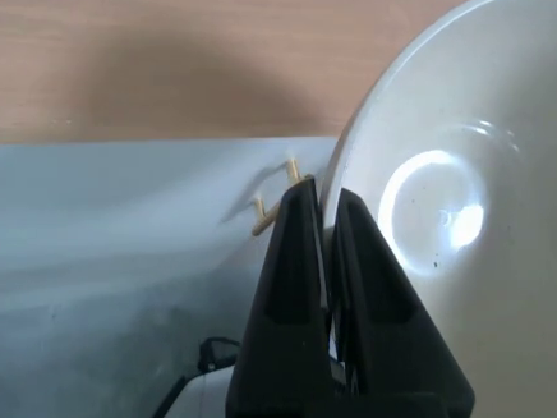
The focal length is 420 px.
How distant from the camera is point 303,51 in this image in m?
0.260

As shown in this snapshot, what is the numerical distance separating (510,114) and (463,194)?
0.036m

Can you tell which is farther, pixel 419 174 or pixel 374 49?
pixel 374 49

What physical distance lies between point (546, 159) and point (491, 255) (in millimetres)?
45

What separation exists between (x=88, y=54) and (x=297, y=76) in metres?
0.114

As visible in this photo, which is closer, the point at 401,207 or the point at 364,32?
the point at 401,207

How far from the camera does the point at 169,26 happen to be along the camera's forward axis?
0.760ft

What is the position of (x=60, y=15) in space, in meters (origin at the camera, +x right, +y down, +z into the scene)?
(-0.108, -0.096, 0.211)

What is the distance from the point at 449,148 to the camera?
16.6 centimetres

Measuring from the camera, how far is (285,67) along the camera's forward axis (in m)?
0.253

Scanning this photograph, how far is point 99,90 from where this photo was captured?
0.215 m

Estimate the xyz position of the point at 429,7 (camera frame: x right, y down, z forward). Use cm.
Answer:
(11.3, -15.1, 31.0)

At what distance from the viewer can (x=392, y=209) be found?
164 millimetres

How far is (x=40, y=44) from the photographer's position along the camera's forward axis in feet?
0.671

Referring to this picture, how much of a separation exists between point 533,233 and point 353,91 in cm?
14.4

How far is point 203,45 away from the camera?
0.237 m

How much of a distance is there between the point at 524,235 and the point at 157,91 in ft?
0.628

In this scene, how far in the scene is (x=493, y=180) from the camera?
0.170m

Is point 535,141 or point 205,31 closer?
point 535,141

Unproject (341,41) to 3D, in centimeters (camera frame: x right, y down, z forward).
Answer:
(4.2, -11.0, 27.4)

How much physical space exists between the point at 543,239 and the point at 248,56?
18.0 centimetres
